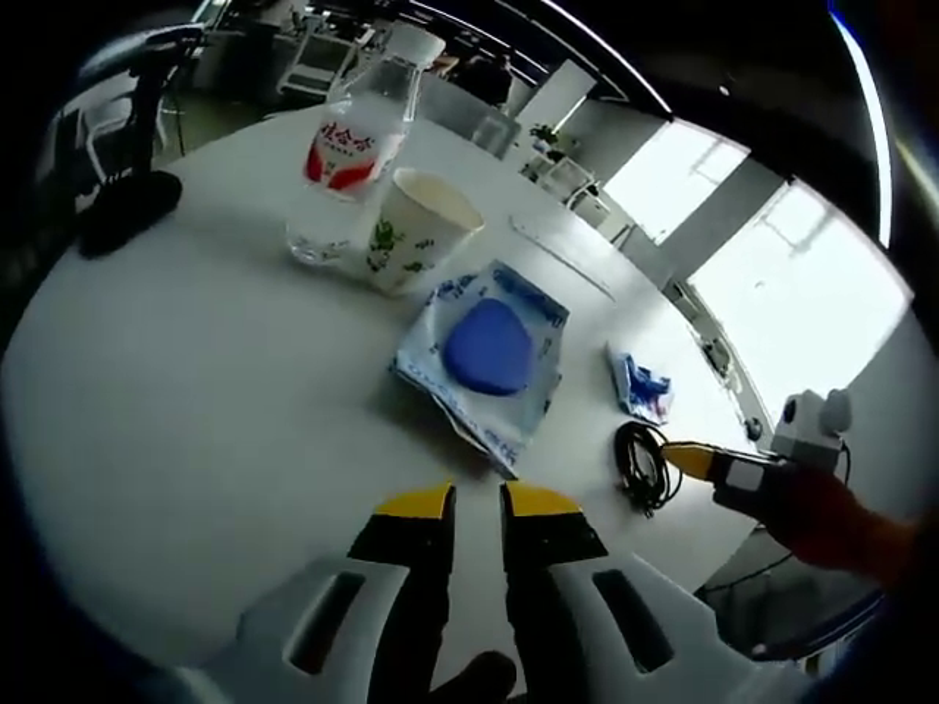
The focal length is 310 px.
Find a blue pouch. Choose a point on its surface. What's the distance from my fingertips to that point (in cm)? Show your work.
Where the fingertips would meet: at (472, 469), depth ≈ 12.4 cm
Blue pouch: at (489, 349), depth ≈ 24.0 cm
Ahead = object depth − fingertip depth = 24.0 − 12.4 = 11.6 cm
Right of the fingertips ≈ 1.1 cm
Down from the fingertips ≈ -5.0 cm
Straight-line distance = √(ahead² + right² + down²) = √(11.6² + 1.1² + (-5.0)²) = 12.7 cm
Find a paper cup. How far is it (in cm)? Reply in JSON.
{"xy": [413, 232], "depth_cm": 18.2}
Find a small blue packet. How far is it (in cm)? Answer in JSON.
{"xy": [641, 386], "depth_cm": 37.4}
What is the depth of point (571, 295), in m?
0.458
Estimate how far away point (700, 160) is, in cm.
260.7
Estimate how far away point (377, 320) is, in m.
0.205
